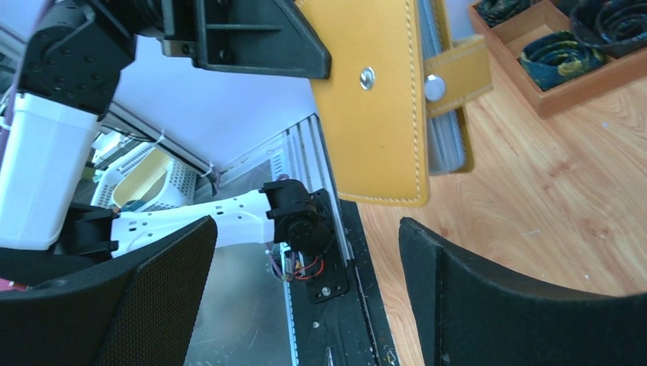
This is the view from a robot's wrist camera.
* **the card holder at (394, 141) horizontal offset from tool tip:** Right by 36 millimeters
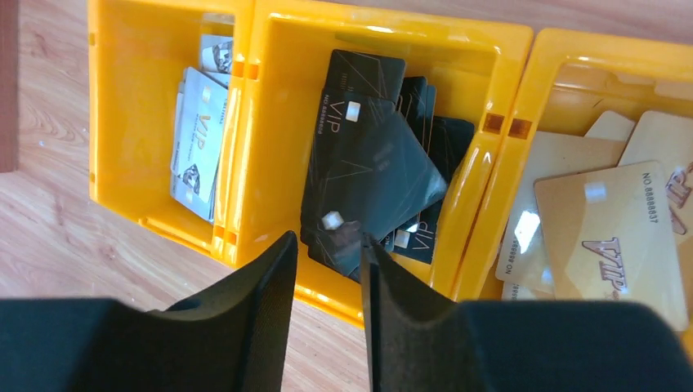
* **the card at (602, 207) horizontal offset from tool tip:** Right by 134 millimeters
